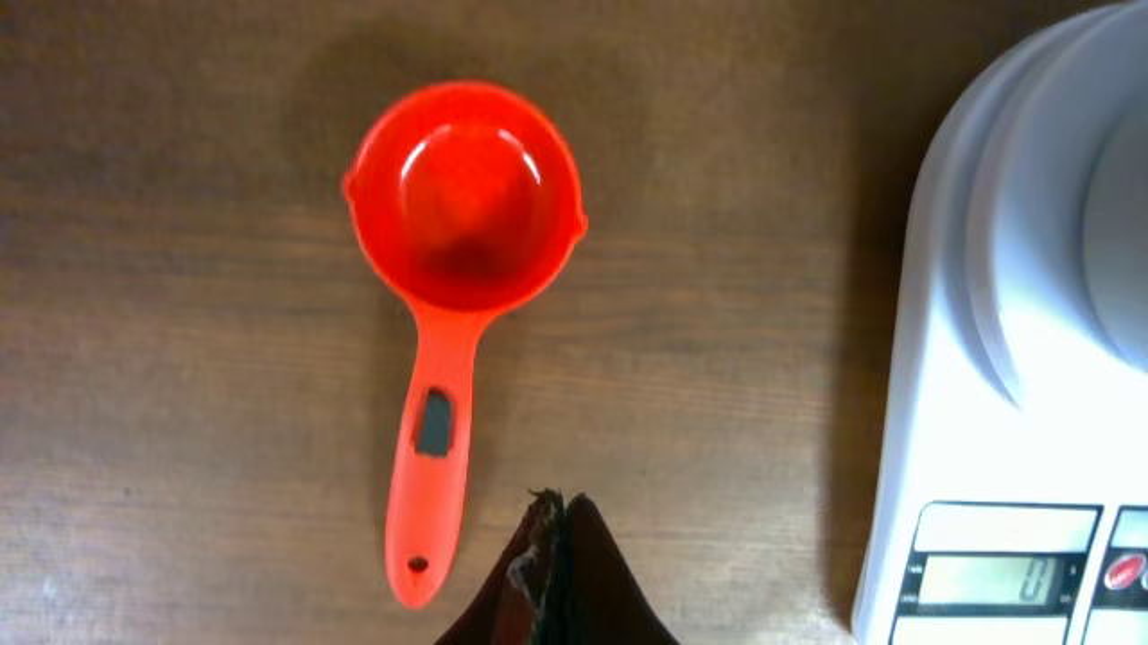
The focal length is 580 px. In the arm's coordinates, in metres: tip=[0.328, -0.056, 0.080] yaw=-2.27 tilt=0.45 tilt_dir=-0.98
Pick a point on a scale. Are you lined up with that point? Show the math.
Scale: pixel (1007, 556)
Going straight down, the gripper lands at: (533, 423)
Error right in the picture ≈ 0.155 m
Error up in the picture ≈ -0.043 m
Picture right, in the arm's axes = (cos(yaw), sin(yaw)) = (cos(-2.27), sin(-2.27)) = (-0.644, -0.765)
Picture up, in the arm's axes = (-sin(yaw), cos(yaw)) = (0.765, -0.644)
Move = error right × picture right + error up × picture up = 0.155 × (-0.644, -0.765) + (-0.043) × (0.765, -0.644) = (-0.133, -0.091) m
New position = tip + move = (0.328, -0.056) + (-0.133, -0.091) = (0.195, -0.147) m
Length of the move = √((-0.133)² + (-0.091)²) = 0.161 m
Lined up (within 0.02 m)? 0.161 ≥ 0.02, so no
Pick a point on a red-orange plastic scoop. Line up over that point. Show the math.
Red-orange plastic scoop: pixel (463, 190)
Going straight down, the gripper lands at: (533, 423)
Error right in the picture ≈ -0.022 m
Error up in the picture ≈ 0.071 m
Picture right, in the arm's axes = (cos(yaw), sin(yaw)) = (cos(-2.27), sin(-2.27)) = (-0.644, -0.765)
Picture up, in the arm's axes = (-sin(yaw), cos(yaw)) = (0.765, -0.644)
Move = error right × picture right + error up × picture up = -0.022 × (-0.644, -0.765) + 0.071 × (0.765, -0.644) = (0.068, -0.029) m
New position = tip + move = (0.328, -0.056) + (0.068, -0.029) = (0.396, -0.085) m
Length of the move = √(0.068² + (-0.029)²) = 0.074 m
Lined up already (within 0.02 m)? 0.074 ≥ 0.02, so no
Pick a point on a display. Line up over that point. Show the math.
Display: pixel (965, 579)
Going straight down, the gripper lands at: (533, 423)
Error right in the picture ≈ 0.142 m
Error up in the picture ≈ -0.051 m
Picture right, in the arm's axes = (cos(yaw), sin(yaw)) = (cos(-2.27), sin(-2.27)) = (-0.644, -0.765)
Picture up, in the arm's axes = (-sin(yaw), cos(yaw)) = (0.765, -0.644)
Move = error right × picture right + error up × picture up = 0.142 × (-0.644, -0.765) + (-0.051) × (0.765, -0.644) = (-0.130, -0.076) m
New position = tip + move = (0.328, -0.056) + (-0.130, -0.076) = (0.198, -0.132) m
Length of the move = √((-0.130)² + (-0.076)²) = 0.151 m
Lined up already (within 0.02 m)? 0.151 ≥ 0.02, so no
